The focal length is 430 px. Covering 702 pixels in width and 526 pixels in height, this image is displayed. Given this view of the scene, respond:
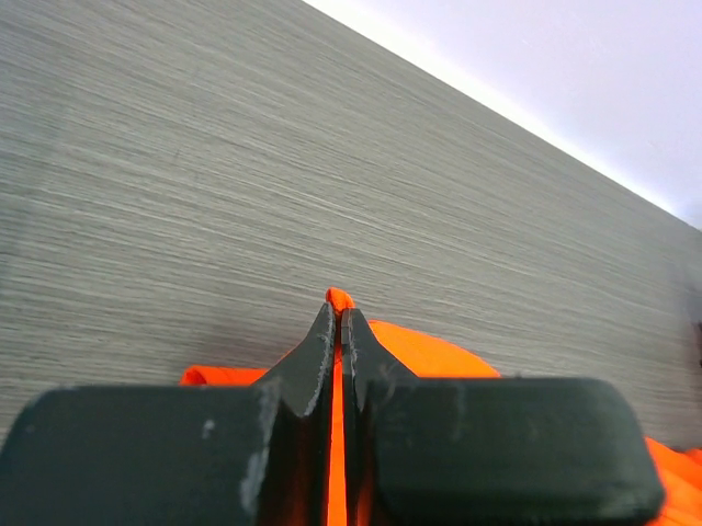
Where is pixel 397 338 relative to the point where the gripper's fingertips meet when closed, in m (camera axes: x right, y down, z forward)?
(0.032, 0.027, 0.121)

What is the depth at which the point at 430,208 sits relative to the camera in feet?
1.174

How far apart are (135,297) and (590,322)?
40.4cm

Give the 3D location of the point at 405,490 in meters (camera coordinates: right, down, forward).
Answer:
(0.004, 0.016, 0.030)

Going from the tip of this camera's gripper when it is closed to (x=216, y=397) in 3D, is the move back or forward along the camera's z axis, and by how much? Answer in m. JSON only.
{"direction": "back", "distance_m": 0.116}

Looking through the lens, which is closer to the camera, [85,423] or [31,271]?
[85,423]

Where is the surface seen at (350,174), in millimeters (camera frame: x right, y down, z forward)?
(-1, -68, 323)

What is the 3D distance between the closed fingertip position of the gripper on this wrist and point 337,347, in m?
0.039

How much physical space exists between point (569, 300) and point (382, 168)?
0.230 m

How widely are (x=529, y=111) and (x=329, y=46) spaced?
272 millimetres

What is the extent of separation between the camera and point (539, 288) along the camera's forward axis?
39.6 centimetres

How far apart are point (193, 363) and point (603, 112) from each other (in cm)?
54.8

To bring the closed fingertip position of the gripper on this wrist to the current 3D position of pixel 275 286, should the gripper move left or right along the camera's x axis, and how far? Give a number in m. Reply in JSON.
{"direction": "left", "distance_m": 0.041}

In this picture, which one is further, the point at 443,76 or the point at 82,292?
the point at 443,76

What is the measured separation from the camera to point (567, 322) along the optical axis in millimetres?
399

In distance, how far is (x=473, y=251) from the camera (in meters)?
0.366

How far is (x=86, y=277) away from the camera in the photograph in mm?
199

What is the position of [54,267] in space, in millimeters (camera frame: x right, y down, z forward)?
(-136, 1, 194)

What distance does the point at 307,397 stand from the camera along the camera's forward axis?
7.5 cm

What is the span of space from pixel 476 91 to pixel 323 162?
262mm

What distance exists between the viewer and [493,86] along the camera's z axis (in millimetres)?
482

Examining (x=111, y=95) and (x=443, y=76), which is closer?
(x=111, y=95)

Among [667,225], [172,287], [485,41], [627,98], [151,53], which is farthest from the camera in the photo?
[667,225]

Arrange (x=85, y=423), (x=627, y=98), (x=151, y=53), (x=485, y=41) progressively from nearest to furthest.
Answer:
(x=85, y=423), (x=151, y=53), (x=485, y=41), (x=627, y=98)

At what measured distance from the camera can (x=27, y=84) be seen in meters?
0.221

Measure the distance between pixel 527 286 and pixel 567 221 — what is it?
0.144 m

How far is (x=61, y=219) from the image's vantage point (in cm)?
20.4
